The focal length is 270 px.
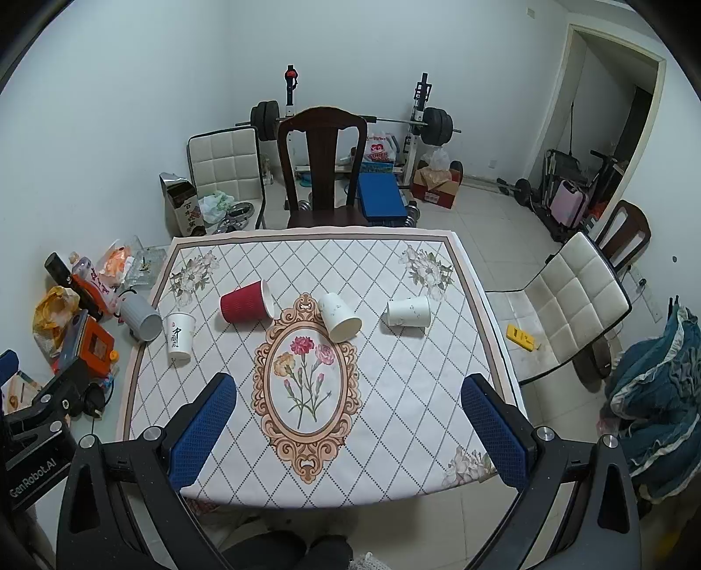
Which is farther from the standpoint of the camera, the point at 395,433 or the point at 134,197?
the point at 134,197

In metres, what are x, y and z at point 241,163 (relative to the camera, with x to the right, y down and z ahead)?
(-0.561, -0.708, 1.219)

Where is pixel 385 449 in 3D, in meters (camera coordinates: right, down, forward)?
(0.069, 0.275, 0.437)

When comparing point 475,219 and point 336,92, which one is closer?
point 336,92

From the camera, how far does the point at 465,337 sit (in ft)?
1.924

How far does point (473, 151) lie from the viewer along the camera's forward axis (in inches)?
86.00

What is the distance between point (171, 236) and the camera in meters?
1.101

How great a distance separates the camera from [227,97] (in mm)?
1482

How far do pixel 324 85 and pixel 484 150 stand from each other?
5.426 feet

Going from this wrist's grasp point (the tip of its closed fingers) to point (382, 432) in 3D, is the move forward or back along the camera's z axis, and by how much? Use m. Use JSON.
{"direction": "forward", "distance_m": 0.327}

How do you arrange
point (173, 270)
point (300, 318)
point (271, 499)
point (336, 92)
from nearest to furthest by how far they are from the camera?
point (271, 499) < point (300, 318) < point (173, 270) < point (336, 92)

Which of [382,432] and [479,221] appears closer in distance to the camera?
[382,432]

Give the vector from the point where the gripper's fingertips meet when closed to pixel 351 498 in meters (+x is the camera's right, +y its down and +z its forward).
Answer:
(0.005, 0.313, 0.250)

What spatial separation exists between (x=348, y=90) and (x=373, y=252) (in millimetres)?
1801

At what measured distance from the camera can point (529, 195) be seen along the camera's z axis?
2.276 meters

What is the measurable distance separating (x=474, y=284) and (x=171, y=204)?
4.228 ft

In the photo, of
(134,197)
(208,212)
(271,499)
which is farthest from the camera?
(208,212)

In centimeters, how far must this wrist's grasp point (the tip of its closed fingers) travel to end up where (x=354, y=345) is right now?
43.8

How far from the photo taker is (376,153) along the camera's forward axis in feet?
6.100

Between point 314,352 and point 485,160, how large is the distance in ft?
8.979

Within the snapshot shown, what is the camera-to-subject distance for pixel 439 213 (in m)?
2.088

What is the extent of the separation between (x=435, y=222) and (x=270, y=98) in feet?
5.514

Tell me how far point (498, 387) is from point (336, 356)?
36.7 cm

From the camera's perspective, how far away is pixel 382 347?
56.3cm

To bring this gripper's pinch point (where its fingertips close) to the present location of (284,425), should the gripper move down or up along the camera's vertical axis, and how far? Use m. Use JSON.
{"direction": "down", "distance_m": 0.200}

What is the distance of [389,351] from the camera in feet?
1.830

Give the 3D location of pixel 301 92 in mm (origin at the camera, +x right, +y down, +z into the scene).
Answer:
(-371, -1624, 1660)
